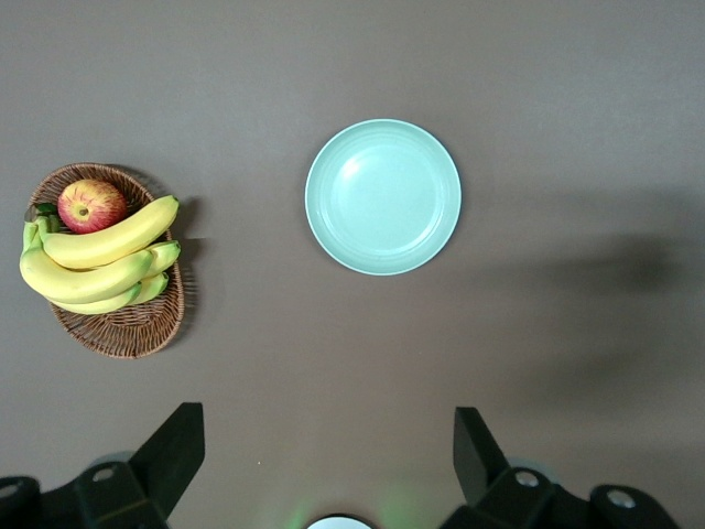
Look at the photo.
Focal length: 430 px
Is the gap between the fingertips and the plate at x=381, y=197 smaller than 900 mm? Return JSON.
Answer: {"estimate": true}
